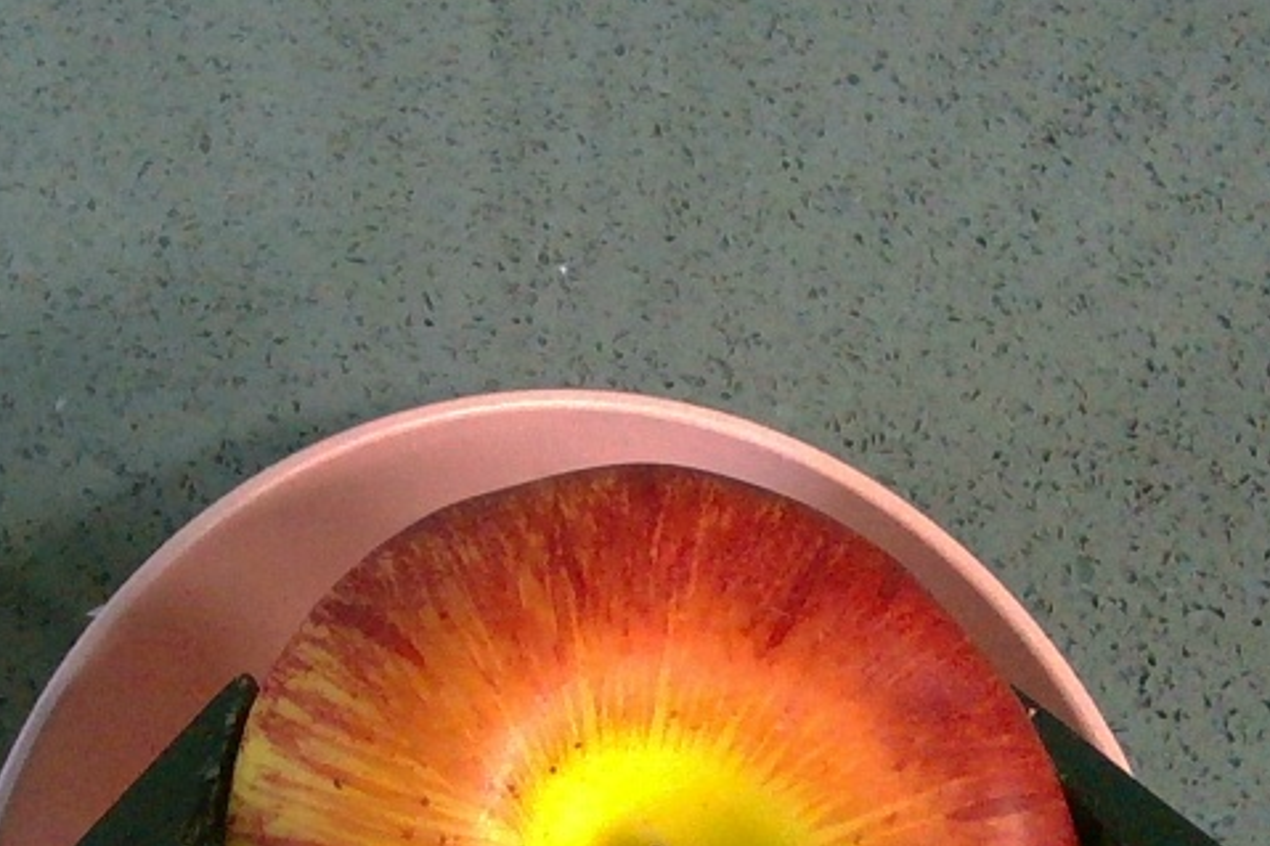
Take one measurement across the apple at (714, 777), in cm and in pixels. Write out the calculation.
Actual size ≈ 6.0 cm
Opposite edges: (237, 777), (1056, 777)
Size in pixels = 1056 - 237 = 819 px
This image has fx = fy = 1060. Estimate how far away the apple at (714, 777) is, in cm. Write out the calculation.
Depth = focal length * actual size / size in pixels = 1060 * 6.0 / 819 = 7.8 cm
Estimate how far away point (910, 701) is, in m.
0.076
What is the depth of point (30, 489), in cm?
19.6
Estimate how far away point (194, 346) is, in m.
0.212
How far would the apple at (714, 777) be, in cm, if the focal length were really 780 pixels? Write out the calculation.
Depth = focal length * actual size / size in pixels = 780 * 6.0 / 819 = 5.7 cm
